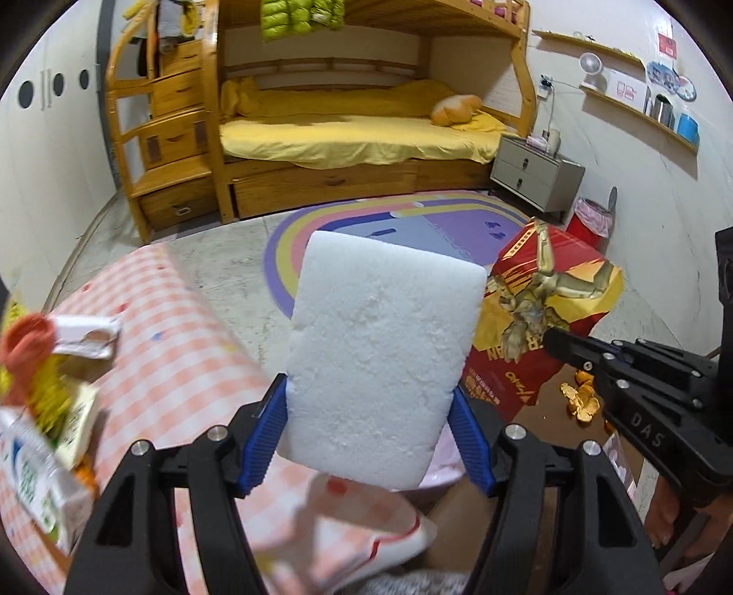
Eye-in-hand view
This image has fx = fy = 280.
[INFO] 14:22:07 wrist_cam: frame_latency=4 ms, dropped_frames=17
how far the white rectangular foam block located at [383, 362] from pixel [292, 237]
Roughly is fine. Use a full sentence.

A string stretched from the white rectangular foam block located at [383, 362] to pixel [292, 237] would measure 109 centimetres.

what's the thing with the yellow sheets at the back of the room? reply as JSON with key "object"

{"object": "bunk bed"}

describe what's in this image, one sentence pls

A black gripper with blue pads holds a white rectangular block beside a checkered cloth, while another gripper on the right holds a red and yellow bag, with a wooden bed and a colorful rug behind them.

For this image, is pixel [536, 245] less than 30 centimetres away from the camera? (Y/N)

Y.

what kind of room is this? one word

Bedroom

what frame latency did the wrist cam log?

The wrist cam logged a frame latency of 4 ms.

